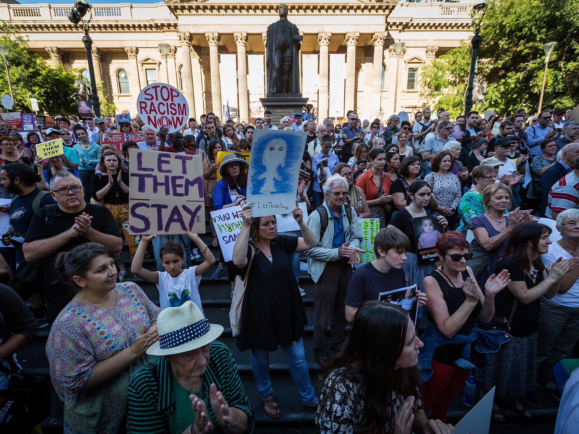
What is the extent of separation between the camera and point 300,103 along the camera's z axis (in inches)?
467

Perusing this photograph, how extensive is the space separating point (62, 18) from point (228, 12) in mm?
20156

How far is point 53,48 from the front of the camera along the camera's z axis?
111 ft

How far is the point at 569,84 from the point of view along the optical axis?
15.3 metres

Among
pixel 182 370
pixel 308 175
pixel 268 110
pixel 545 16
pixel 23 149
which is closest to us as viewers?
pixel 182 370

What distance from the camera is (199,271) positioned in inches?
127

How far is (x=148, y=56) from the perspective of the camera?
33.9m

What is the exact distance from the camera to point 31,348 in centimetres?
401

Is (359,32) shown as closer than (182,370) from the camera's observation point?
No

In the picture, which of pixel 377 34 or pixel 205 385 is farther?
pixel 377 34

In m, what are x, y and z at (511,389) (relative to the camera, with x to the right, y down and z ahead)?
(2.24, 1.74, 3.03)

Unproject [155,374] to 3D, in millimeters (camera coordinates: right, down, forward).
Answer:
(-747, 880, 1681)

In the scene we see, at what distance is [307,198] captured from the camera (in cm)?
588

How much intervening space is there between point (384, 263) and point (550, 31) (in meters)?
20.4

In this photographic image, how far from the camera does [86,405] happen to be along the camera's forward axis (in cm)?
198

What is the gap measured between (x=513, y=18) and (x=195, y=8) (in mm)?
26554

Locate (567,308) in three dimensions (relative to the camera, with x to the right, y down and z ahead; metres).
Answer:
(2.91, 0.96, 3.15)

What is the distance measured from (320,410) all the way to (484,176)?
368cm

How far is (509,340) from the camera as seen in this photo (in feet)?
8.81

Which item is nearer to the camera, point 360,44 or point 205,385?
point 205,385

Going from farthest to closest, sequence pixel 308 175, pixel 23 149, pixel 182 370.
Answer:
pixel 23 149, pixel 308 175, pixel 182 370

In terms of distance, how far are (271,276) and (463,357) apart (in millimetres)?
1802

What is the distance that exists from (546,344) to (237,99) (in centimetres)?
3291
